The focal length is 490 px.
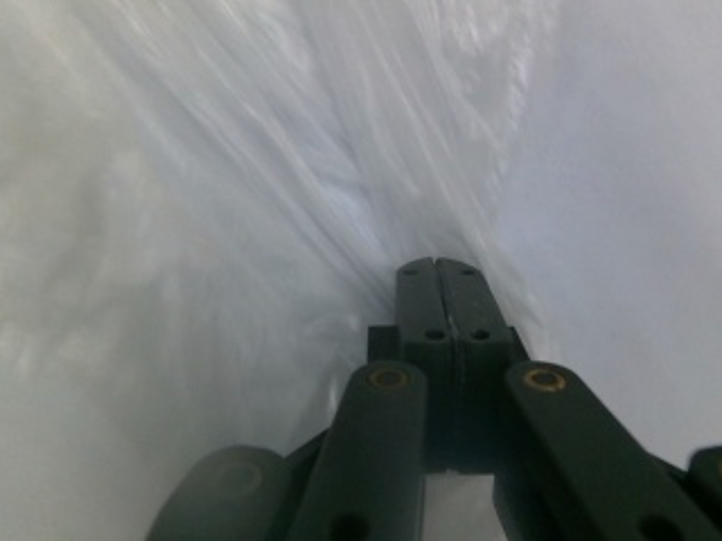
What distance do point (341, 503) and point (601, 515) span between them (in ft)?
0.08

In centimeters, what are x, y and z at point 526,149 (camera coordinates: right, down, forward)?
(4.8, -3.5, 13.7)

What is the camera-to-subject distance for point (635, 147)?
13.3 centimetres

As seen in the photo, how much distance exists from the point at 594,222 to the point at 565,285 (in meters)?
0.02

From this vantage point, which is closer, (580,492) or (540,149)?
(580,492)

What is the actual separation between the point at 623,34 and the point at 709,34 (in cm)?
2.5

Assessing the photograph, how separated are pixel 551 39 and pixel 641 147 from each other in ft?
0.13

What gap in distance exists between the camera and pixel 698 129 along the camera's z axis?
0.13 metres

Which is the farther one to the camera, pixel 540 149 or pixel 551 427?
pixel 540 149

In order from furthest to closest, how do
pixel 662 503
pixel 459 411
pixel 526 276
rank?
pixel 526 276 → pixel 459 411 → pixel 662 503

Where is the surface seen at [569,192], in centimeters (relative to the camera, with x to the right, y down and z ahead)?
(6.1, -2.3, 13.9)

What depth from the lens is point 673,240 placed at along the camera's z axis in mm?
137

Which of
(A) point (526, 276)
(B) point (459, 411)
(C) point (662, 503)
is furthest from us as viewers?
(A) point (526, 276)

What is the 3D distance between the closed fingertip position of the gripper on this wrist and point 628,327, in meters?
0.07

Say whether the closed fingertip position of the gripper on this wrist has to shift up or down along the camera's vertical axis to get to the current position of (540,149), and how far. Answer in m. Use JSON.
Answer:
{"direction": "up", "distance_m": 0.041}

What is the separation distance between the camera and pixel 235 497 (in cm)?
5.4

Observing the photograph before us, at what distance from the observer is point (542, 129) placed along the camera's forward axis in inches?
5.42

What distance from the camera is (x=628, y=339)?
0.14m

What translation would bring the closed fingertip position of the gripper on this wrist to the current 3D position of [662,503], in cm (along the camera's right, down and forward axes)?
(1.4, 1.7, -6.5)

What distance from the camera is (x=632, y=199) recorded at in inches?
5.35

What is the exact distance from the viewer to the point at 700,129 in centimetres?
13.0

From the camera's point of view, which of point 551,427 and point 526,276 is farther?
point 526,276

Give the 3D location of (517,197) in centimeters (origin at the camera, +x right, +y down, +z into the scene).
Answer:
(4.6, -2.2, 14.1)

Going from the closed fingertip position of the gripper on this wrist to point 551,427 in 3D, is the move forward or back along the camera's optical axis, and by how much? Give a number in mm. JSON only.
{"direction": "back", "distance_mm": 53}

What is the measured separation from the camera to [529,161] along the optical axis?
14.0 centimetres

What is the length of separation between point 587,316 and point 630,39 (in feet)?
0.26
